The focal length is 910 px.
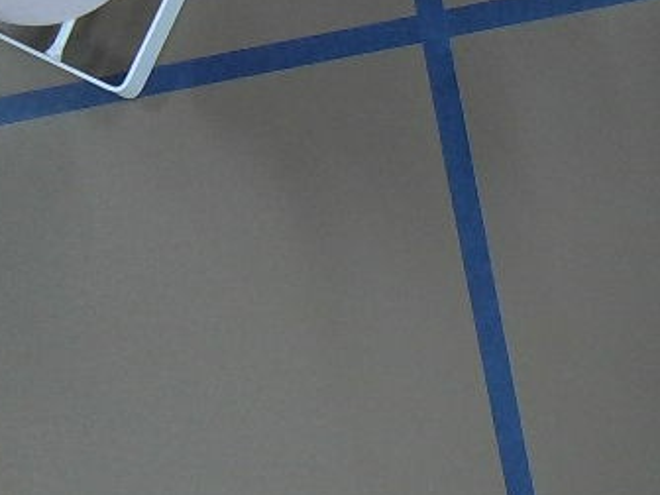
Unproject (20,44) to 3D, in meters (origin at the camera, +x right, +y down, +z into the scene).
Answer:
(-0.105, -0.069, 0.338)

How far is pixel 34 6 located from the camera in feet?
0.82

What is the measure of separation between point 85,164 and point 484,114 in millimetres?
145

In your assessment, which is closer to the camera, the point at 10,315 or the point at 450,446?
the point at 450,446

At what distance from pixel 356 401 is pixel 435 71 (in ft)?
0.40

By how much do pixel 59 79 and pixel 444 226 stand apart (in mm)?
148

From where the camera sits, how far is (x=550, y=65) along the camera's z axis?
32.7 centimetres

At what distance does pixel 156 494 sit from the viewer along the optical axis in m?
0.34

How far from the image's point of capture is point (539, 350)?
12.81 inches

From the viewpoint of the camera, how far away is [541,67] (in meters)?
0.33

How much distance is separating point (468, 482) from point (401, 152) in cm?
12.3

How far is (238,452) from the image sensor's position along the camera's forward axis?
33.9cm

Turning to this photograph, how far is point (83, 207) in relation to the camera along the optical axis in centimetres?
34.8

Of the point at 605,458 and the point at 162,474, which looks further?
the point at 162,474

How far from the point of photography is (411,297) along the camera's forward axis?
332 millimetres

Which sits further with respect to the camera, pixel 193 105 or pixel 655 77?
pixel 193 105

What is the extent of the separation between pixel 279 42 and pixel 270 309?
9.6 centimetres

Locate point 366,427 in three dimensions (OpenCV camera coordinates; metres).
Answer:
(0.013, 0.066, 0.333)

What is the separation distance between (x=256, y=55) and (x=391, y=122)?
0.177 feet

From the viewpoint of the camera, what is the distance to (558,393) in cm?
32.4

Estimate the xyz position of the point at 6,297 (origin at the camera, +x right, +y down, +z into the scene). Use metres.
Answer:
(-0.117, 0.019, 0.351)
